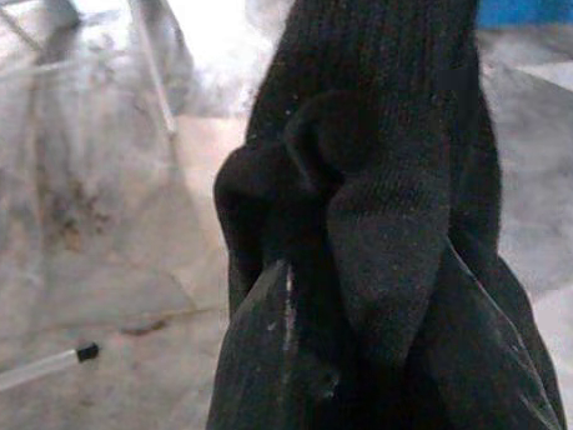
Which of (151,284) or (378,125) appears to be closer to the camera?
(378,125)

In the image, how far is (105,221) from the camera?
39.10 inches

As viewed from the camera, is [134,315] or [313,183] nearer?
[313,183]

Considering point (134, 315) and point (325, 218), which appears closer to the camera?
point (325, 218)

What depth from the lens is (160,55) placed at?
1240 mm

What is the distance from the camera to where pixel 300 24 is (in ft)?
0.245

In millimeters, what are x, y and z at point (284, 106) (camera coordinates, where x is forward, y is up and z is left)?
(75, 16, 0)

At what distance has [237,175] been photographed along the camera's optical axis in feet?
0.293

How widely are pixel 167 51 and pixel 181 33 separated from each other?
7.2cm

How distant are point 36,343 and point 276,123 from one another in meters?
0.938

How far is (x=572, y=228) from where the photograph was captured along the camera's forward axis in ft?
2.634

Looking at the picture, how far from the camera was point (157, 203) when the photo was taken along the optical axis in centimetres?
99.3

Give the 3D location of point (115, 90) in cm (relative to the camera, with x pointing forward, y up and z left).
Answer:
(119.7, 29.3, 40.1)

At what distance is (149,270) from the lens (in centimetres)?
91.9

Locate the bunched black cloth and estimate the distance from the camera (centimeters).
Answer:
(382, 165), 6.3 centimeters

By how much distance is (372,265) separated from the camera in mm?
62

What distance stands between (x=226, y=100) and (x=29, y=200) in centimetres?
45.3

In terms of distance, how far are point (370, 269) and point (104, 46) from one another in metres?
1.394
